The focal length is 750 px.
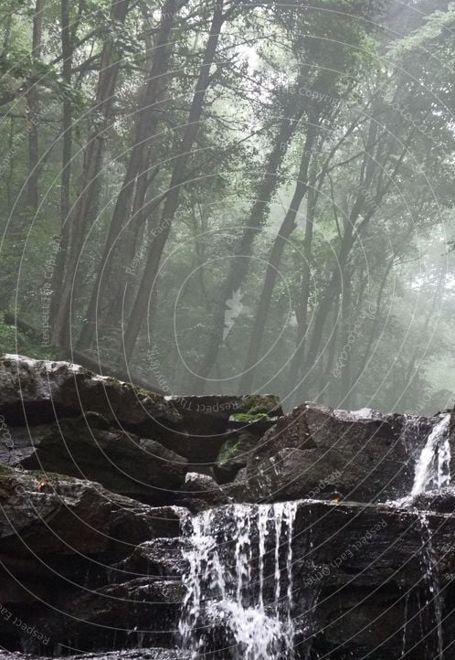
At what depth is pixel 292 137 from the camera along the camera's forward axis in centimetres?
3331

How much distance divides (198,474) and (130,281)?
16.3 metres

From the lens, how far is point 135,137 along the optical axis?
26329mm

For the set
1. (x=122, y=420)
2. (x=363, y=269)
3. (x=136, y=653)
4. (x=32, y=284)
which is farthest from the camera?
(x=363, y=269)

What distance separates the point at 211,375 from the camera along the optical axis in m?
34.9

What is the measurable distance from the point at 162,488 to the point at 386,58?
2922 cm

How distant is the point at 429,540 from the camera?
9637 millimetres

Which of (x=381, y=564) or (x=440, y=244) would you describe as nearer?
(x=381, y=564)

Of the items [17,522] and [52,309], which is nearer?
[17,522]

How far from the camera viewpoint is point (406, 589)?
9475 mm

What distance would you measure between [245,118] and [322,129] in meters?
4.67

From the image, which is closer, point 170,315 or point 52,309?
point 52,309

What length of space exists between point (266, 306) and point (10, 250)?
10.7 metres

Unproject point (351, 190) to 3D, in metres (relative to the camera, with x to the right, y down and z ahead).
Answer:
(6.66, -7.49, 40.15)

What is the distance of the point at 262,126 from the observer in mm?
32138

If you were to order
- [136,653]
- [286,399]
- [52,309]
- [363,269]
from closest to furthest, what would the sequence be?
1. [136,653]
2. [52,309]
3. [286,399]
4. [363,269]

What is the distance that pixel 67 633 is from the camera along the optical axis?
952 centimetres

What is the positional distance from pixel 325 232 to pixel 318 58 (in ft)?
40.6

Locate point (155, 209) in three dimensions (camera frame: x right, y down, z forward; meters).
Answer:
(-3.23, -5.42, 33.72)

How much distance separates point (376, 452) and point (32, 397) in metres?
6.13

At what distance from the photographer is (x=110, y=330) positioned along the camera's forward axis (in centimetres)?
2559

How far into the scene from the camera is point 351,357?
39226 millimetres

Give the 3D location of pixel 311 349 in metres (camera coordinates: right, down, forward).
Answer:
(3.78, 0.89, 33.66)
